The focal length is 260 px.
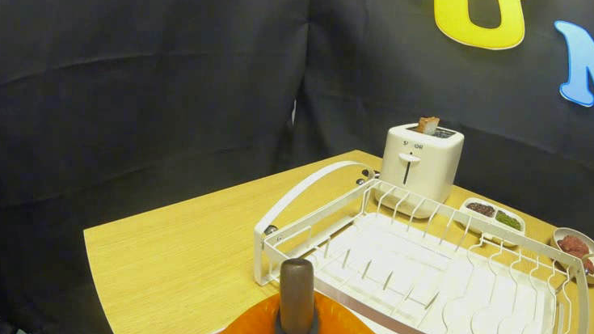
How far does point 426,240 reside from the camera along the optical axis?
1.175 ft

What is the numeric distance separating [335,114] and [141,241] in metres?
0.780

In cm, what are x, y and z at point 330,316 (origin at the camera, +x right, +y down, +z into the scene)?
(1.6, 7.8, 10.3)

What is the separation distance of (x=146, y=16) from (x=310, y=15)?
622 mm

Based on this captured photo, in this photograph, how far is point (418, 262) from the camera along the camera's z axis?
0.311 m

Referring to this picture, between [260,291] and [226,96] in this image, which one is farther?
[226,96]

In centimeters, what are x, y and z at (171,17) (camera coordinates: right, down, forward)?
(-34.8, -49.3, 56.9)

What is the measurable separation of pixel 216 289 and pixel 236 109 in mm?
688

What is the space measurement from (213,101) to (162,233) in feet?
1.778

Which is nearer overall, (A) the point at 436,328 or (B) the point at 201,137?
(A) the point at 436,328

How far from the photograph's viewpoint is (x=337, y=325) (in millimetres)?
95

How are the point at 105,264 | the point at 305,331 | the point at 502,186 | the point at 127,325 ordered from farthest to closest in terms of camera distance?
1. the point at 502,186
2. the point at 105,264
3. the point at 127,325
4. the point at 305,331

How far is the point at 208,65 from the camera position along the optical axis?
2.330ft

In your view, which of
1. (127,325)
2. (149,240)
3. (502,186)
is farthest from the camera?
(502,186)

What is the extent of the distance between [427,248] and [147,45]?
2.696 feet

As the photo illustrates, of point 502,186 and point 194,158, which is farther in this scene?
point 194,158

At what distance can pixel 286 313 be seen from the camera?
0.312 feet

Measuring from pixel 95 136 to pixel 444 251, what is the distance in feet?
2.712

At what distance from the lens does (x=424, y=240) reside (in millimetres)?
358

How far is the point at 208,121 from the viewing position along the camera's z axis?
30.50 inches

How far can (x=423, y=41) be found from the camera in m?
0.640

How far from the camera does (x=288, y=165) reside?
1.063 metres

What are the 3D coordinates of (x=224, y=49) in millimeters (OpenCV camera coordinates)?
(-221, -417, 721)
